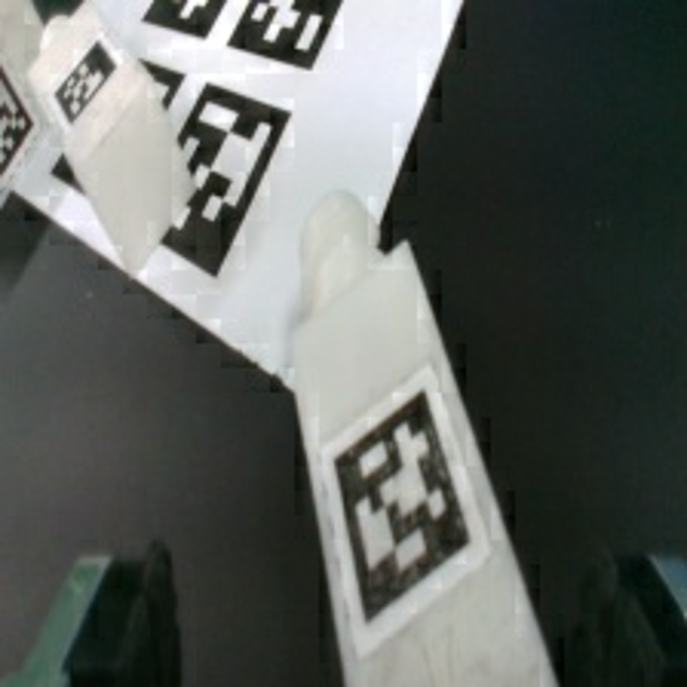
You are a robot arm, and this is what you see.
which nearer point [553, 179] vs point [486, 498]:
Point [486, 498]
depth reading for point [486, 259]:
5.5 inches
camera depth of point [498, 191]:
5.8 inches
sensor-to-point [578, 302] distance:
5.0 inches
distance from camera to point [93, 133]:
6.4 inches
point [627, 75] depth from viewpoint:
5.9 inches
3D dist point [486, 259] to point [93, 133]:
5.1 inches
